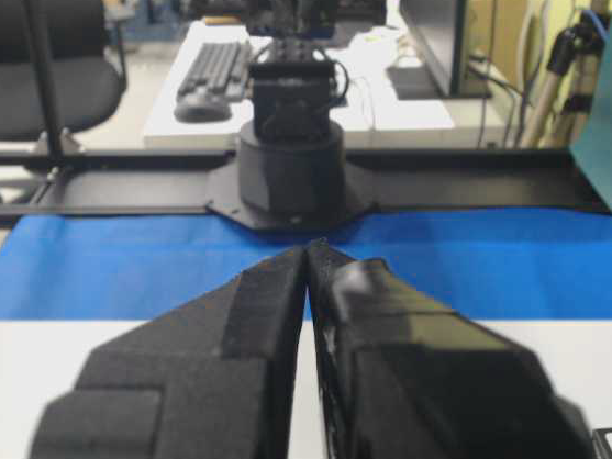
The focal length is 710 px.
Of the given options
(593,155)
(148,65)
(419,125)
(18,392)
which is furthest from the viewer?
(148,65)

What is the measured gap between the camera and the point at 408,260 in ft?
2.472

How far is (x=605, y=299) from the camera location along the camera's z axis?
698 mm

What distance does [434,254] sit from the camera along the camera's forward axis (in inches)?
30.19

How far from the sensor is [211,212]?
840mm

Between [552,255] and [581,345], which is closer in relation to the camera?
[581,345]

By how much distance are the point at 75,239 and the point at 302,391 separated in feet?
1.409

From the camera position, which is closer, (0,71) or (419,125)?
(419,125)

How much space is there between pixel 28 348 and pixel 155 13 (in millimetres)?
3758

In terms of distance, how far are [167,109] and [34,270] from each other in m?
0.775

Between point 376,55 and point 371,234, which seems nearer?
point 371,234

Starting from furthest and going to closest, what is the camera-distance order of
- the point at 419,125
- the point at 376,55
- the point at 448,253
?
the point at 376,55, the point at 419,125, the point at 448,253

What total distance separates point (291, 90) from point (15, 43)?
5.360 feet

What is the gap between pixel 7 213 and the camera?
0.832 metres

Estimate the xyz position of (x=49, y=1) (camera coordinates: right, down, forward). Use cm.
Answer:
(-72.2, -64.4, 201.5)

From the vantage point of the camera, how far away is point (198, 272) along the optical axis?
72.0 cm

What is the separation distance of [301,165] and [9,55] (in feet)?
5.332

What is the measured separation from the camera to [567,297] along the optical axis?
69.9 cm

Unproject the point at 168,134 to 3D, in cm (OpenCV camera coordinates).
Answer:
(-25.4, -17.6, 131.9)

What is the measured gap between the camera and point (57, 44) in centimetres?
208.7

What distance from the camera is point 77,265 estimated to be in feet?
2.390

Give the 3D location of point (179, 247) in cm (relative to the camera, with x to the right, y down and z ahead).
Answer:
(-13.6, 1.9, 76.5)

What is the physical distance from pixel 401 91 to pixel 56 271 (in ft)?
3.299
